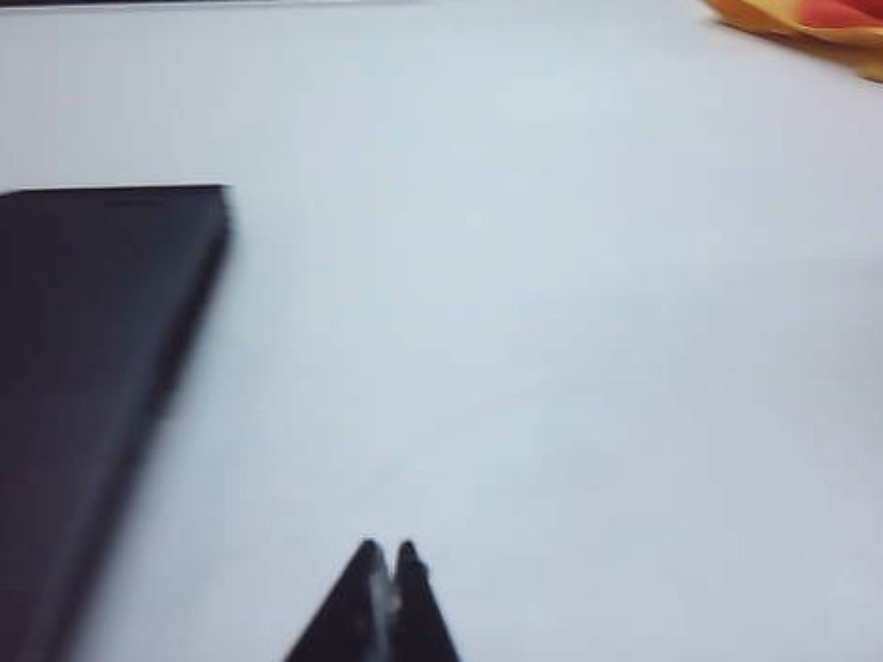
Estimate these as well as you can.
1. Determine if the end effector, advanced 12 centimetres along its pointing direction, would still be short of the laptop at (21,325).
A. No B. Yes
B. Yes
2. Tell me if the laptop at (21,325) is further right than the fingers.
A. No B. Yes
A. No
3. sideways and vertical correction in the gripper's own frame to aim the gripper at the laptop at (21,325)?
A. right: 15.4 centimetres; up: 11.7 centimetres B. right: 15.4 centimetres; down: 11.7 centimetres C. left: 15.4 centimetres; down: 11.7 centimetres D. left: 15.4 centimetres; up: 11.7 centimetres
C. left: 15.4 centimetres; down: 11.7 centimetres
